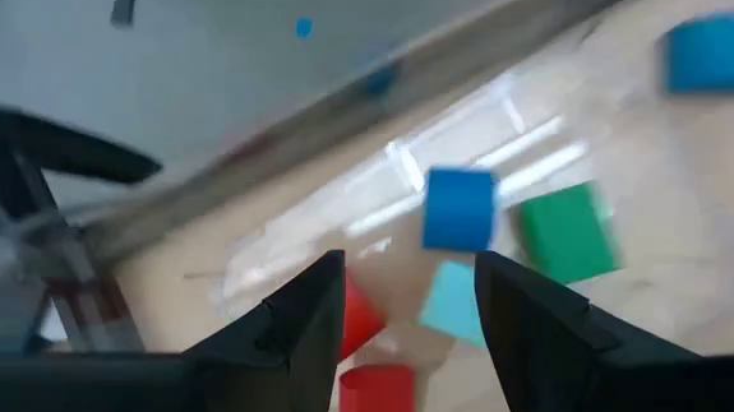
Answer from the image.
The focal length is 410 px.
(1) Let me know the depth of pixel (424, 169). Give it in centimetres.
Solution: 20.3
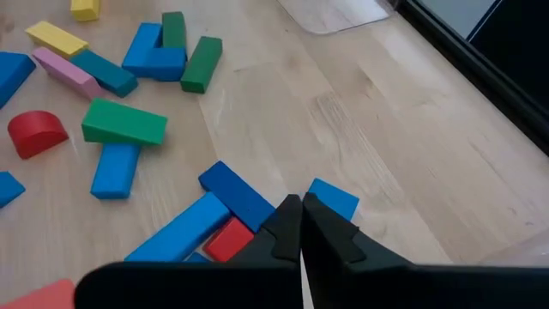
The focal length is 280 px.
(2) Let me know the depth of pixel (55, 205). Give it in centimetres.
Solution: 21.9
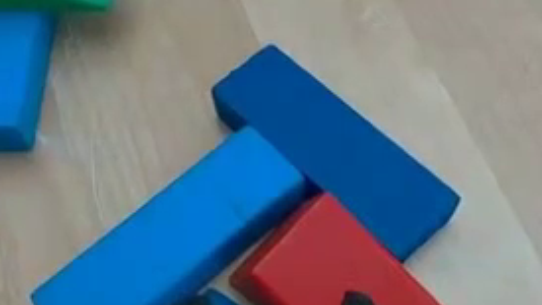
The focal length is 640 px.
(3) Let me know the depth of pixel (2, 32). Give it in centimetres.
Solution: 20.0
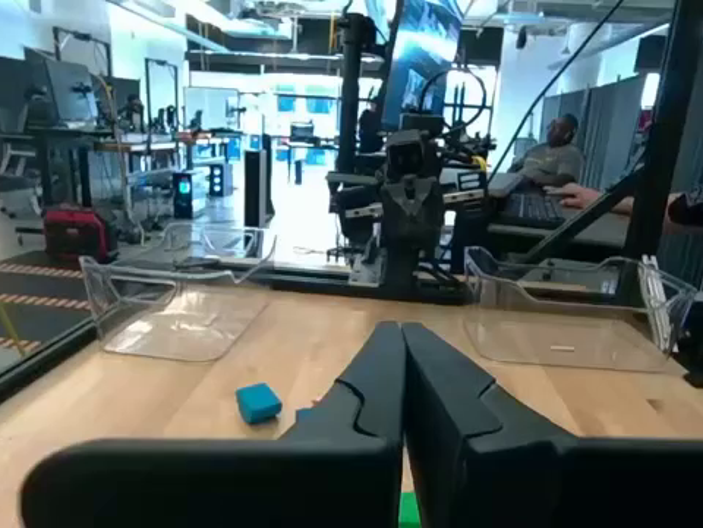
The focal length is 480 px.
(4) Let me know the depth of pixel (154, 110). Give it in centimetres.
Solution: 468.6
